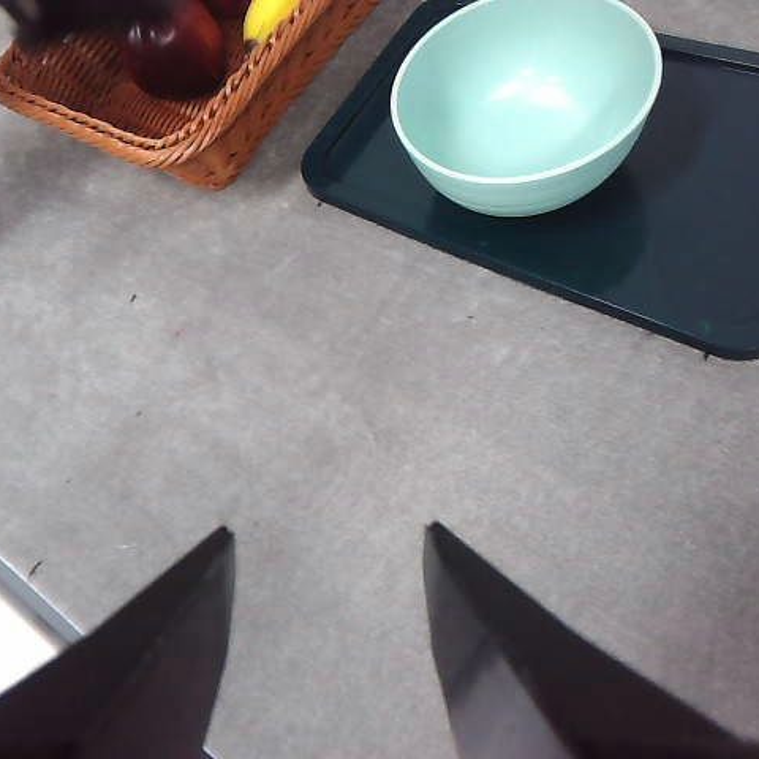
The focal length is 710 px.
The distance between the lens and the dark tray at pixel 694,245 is 33 centimetres.
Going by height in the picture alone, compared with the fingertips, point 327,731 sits lower.
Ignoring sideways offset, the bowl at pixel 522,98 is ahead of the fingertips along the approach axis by 30 centimetres.
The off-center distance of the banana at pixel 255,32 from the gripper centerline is 4 centimetres left.
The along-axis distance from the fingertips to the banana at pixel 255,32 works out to 36 centimetres.
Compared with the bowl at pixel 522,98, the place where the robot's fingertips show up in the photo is lower.
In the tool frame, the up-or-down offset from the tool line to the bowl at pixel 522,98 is 7 centimetres up.
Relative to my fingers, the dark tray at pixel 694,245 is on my right.
